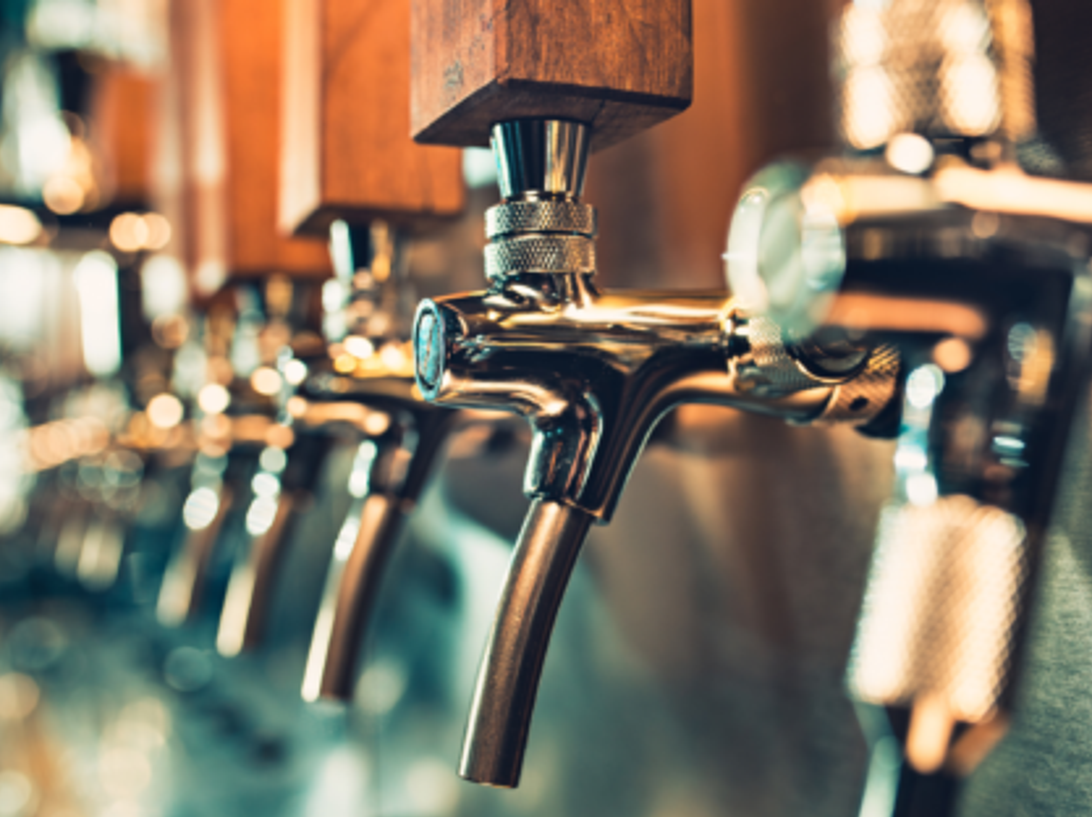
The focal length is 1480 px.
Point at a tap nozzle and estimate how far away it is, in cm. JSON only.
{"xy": [587, 394], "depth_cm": 32.0}
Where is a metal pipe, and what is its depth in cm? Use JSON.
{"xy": [519, 642], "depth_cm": 29.7}
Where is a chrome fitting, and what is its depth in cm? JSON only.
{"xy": [540, 202], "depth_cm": 32.8}
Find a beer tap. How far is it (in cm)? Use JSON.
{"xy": [383, 449], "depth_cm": 45.1}
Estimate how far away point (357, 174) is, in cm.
45.8
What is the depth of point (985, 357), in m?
0.222
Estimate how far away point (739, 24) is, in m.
0.418
